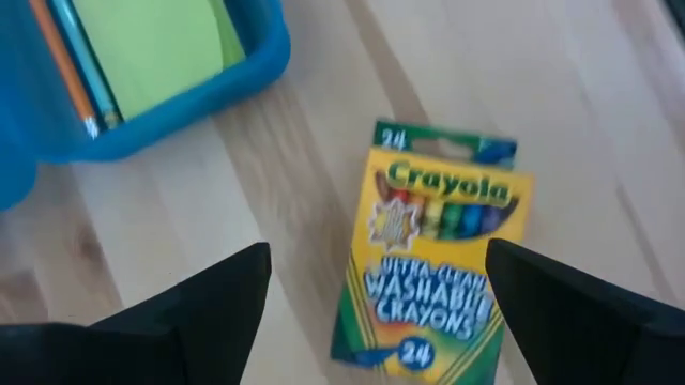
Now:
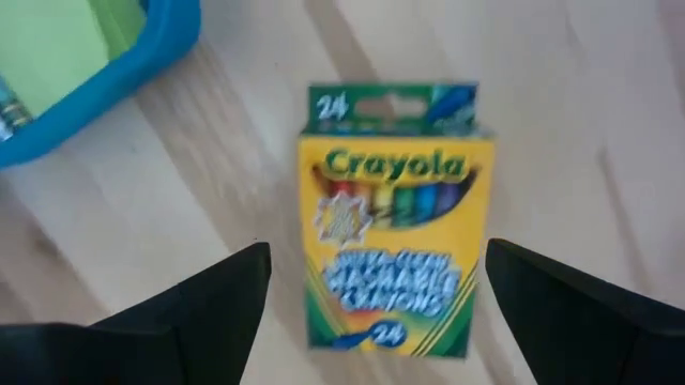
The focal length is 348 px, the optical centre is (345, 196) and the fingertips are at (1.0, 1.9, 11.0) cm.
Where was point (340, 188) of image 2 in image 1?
[397, 196]
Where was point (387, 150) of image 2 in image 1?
[443, 169]
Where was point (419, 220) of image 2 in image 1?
[462, 236]
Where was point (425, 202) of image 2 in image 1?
[470, 220]
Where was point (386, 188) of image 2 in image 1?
[438, 202]
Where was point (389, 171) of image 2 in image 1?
[442, 187]
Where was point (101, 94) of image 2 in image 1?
[203, 98]
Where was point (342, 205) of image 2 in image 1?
[397, 210]
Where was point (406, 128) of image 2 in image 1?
[457, 160]
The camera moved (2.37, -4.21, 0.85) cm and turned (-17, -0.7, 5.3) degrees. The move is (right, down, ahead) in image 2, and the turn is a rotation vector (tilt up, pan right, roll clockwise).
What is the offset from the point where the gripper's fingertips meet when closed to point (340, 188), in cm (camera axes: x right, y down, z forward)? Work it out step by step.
In image 1: (397, 196)
Lens distortion: small
Without the rotation = (397, 196) rotated by (17, 0.7, -5.3) degrees = (399, 84)
Disparity in y = 84 − 188 = -104 px
Pixels from centre = 84 − 196 = -112 px
Depth = (focal length × move down − pixels from centre × move ahead) ÷ disparity = (348 × (-4.21) − (-112) × 0.85) ÷ (-104) = (-1465.08 − (-95.2)) ÷ (-104) = -1369.88 ÷ (-104) = 13.2 cm
Right of the camera = (x − centre x) × depth ÷ focal length = (340 − 345) × 13.2 ÷ 348 = -0.2 cm
Down from the camera = (y − centre y) × depth ÷ focal length = (188 − 196) × 13.2 ÷ 348 = -0.3 cm
From the fingertips = (right, down, depth) − fingertips = (-0.2, -0.3, 13.2) − (1.0, 1.9, 11.0) = (-1.2, -2.2, 2.2) cm
If I closed now, would that point be between the fingertips? no
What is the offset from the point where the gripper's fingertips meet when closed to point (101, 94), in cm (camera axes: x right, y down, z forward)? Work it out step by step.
In image 1: (203, 98)
Lens distortion: small
Without the rotation = (203, 98) rotated by (17, 0.7, -5.3) degrees = (174, -10)
Disparity in y = -10 − 94 = -104 px
Pixels from centre = -10 − 196 = -206 px
Depth = (focal length × move down − pixels from centre × move ahead) ÷ disparity = (348 × (-4.21) − (-206) × 0.85) ÷ (-104) = (-1465.08 − (-175.1)) ÷ (-104) = -1289.98 ÷ (-104) = 12.4 cm
Right of the camera = (x − centre x) × depth ÷ focal length = (101 − 345) × 12.4 ÷ 348 = -8.7 cm
Down from the camera = (y − centre y) × depth ÷ focal length = (94 − 196) × 12.4 ÷ 348 = -3.6 cm
From the fingertips = (right, down, depth) − fingertips = (-8.7, -3.6, 12.4) − (1.0, 1.9, 11.0) = (-9.7, -5.5, 1.4) cm
If I closed now, would that point be between the fingertips? no
